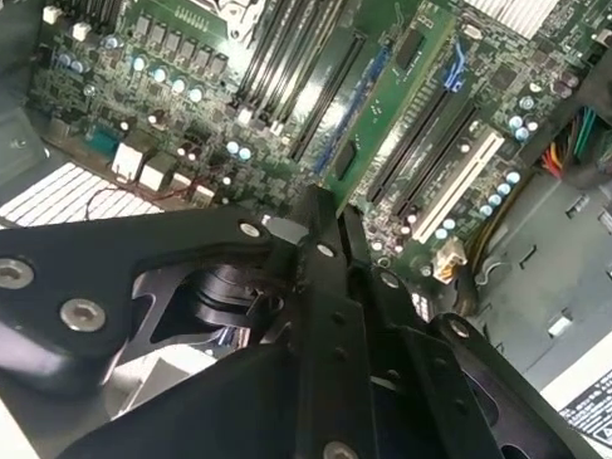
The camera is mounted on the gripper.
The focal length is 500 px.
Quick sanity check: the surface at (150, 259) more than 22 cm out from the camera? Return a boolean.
false
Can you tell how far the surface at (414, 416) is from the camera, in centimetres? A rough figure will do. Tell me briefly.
9 cm, roughly.
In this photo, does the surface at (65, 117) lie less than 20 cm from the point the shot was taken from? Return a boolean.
false
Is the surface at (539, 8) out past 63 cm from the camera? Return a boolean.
false
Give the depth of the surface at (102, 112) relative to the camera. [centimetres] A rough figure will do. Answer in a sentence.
Its depth is about 35 cm.
